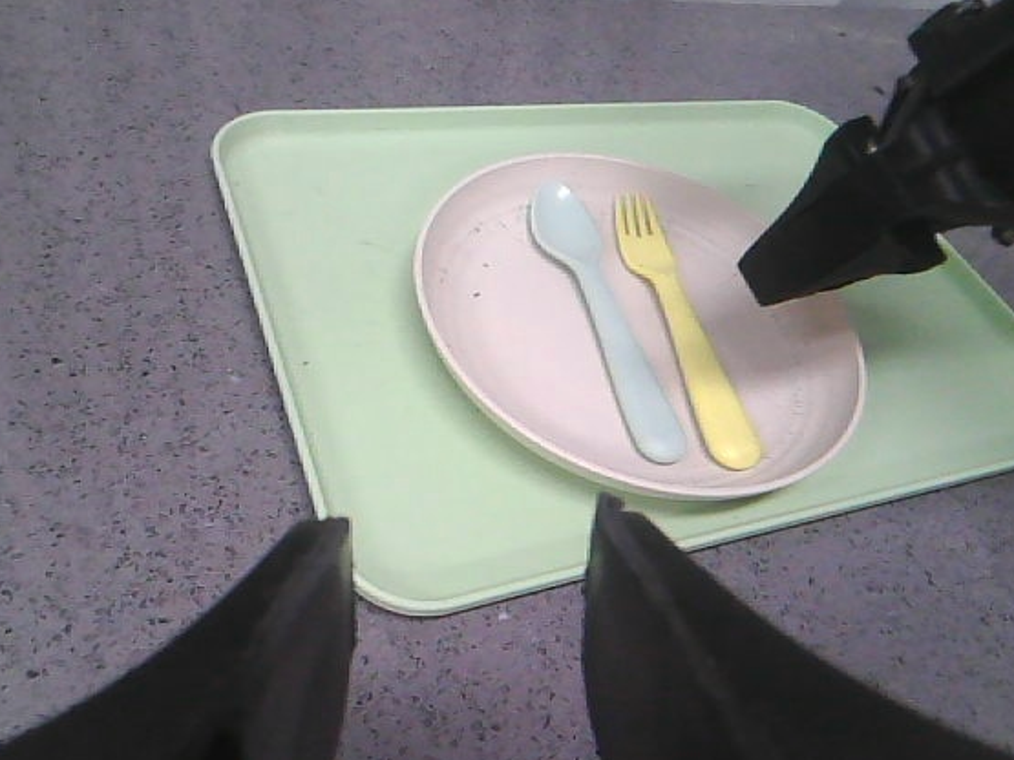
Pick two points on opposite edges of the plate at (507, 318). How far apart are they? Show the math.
True span ≈ 19.5 cm
Edges: (443, 199), (830, 457)
Apparent span = sqrt((830 - 443)^2 + (457 - 199)^2) = 465 px
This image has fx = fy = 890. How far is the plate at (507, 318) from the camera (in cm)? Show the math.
Depth = focal length * true span / apparent span = 890 * 19.5 / 465 = 37.3 cm
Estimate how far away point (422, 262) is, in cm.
36.9
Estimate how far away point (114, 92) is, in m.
0.44
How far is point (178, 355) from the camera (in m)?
0.35
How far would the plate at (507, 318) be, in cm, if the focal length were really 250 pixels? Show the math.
Depth = focal length * true span / apparent span = 250 * 19.5 / 465 = 10.5 cm
